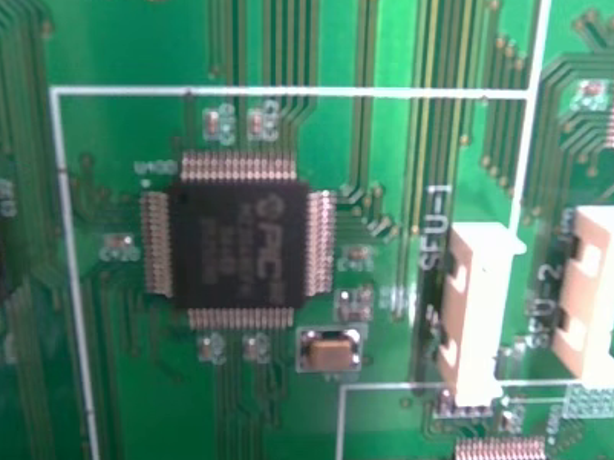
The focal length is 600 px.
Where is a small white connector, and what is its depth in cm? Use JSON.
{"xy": [475, 301], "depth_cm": 4.3}
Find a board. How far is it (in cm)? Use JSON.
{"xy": [415, 8], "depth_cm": 3.8}
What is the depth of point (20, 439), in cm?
4.8
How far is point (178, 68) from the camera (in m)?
0.038
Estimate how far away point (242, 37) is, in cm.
3.8
